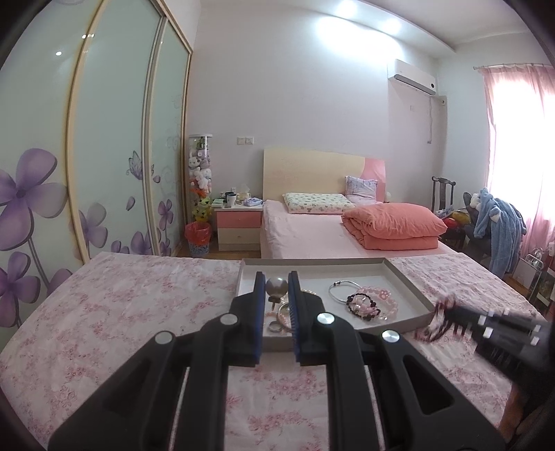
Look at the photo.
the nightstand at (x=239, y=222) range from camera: 203.9cm.
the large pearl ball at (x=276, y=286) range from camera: 12.2cm.
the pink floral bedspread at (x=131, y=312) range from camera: 27.5cm.
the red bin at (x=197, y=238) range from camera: 192.0cm.
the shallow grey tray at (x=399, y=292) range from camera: 36.7cm.
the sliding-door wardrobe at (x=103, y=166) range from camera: 82.3cm.
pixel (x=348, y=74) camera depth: 198.4cm.
